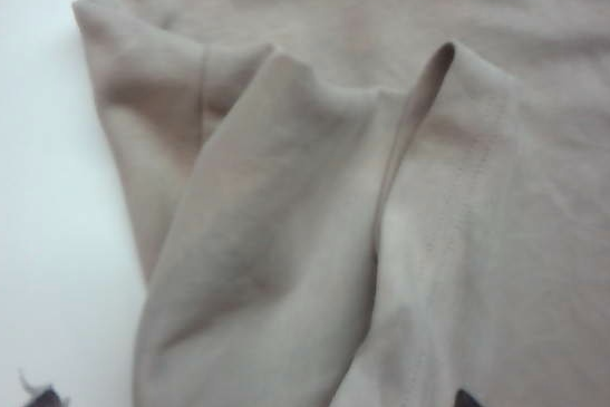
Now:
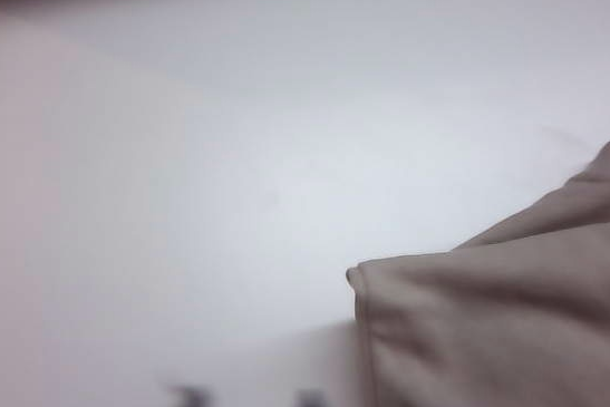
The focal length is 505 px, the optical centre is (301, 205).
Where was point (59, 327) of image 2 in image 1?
out of view
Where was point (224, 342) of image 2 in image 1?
out of view
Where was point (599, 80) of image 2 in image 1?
out of view
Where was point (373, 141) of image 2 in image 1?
out of view
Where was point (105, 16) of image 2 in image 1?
out of view
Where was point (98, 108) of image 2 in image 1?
out of view
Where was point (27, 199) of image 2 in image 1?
out of view
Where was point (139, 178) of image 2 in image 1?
out of view
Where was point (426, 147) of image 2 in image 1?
out of view
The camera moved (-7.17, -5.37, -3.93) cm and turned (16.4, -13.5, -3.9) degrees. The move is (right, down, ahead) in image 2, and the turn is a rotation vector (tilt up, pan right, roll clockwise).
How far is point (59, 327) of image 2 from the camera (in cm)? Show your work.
In image 1: out of view, so can't triangulate
Estimated depth ≈ 24.4 cm
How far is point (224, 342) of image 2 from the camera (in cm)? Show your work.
In image 1: out of view, so can't triangulate
Estimated depth ≈ 23.6 cm
